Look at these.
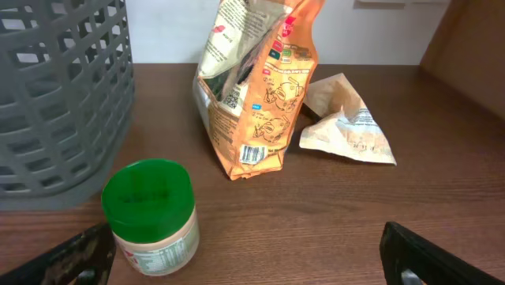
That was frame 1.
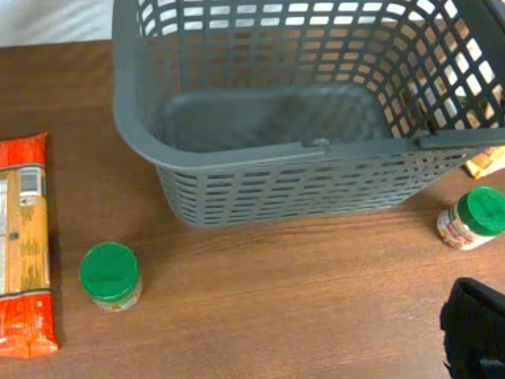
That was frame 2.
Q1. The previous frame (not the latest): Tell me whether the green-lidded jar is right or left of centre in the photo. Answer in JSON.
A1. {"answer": "left"}

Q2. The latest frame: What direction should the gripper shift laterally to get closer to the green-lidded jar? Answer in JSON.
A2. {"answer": "left"}

